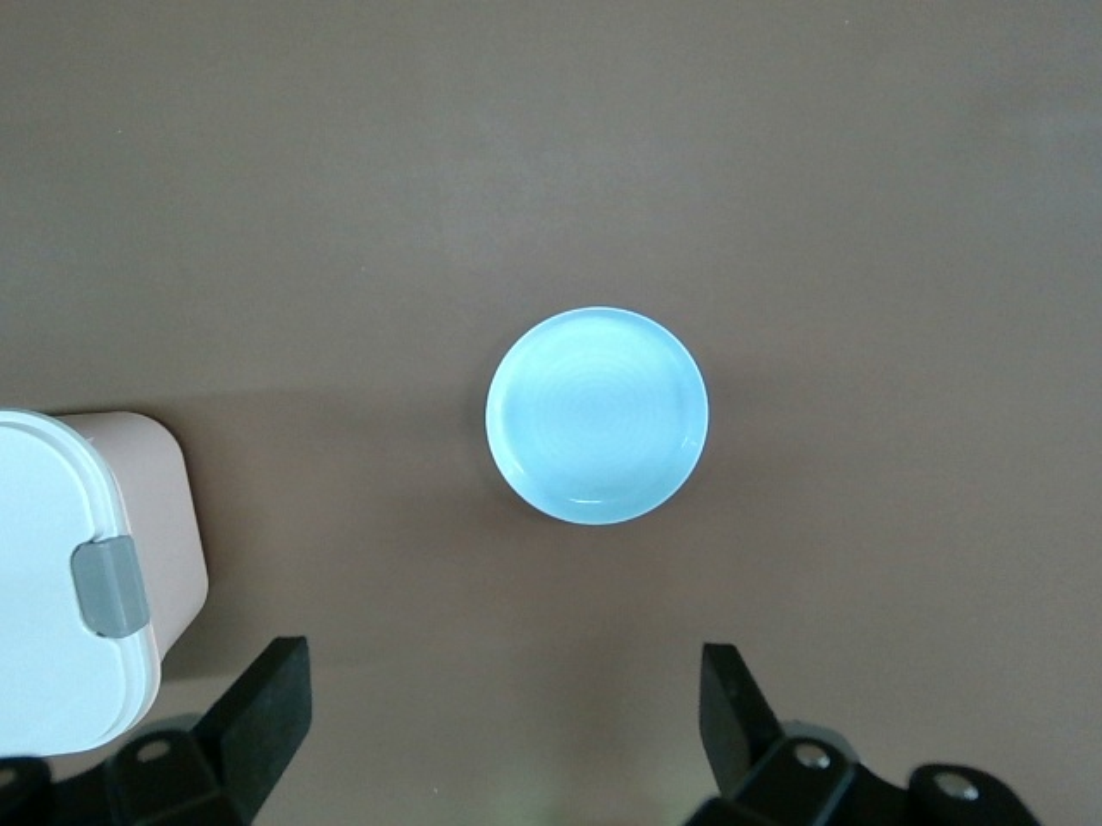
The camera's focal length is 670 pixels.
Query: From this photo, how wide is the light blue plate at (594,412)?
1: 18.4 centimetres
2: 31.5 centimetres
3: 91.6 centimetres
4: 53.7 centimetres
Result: 1: 18.4 centimetres
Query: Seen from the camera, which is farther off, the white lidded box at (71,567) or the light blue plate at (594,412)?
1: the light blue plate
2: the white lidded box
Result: 1: the light blue plate
